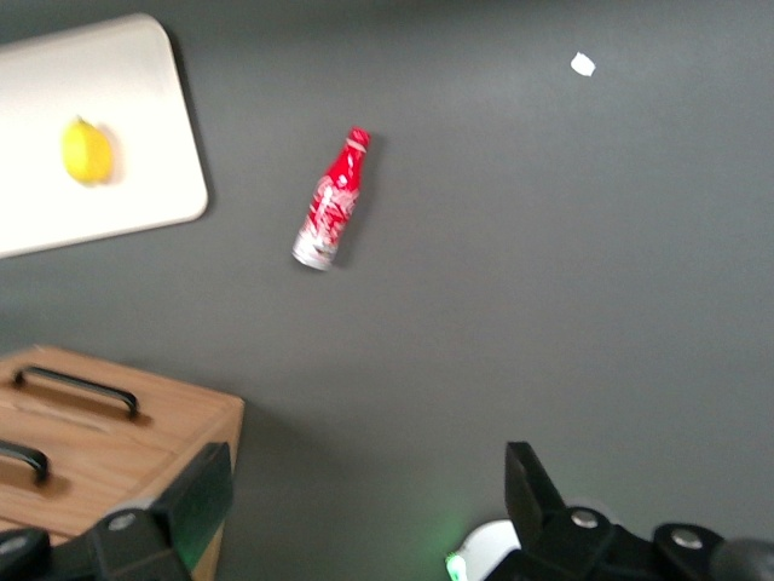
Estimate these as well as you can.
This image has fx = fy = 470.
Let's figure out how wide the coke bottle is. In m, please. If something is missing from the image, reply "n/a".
0.053 metres wide.
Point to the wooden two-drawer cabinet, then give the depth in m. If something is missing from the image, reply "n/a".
(109,448), 0.521 metres
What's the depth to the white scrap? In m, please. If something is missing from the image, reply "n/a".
0.598 metres from the camera.
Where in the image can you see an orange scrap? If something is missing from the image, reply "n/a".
n/a
